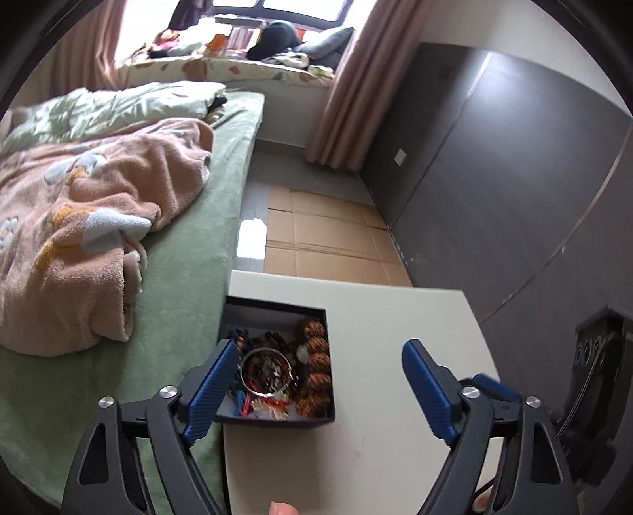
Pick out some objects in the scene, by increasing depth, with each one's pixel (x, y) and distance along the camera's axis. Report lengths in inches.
- black open box: [255, 315], 9.7 in
- flattened cardboard box: [309, 235], 44.3 in

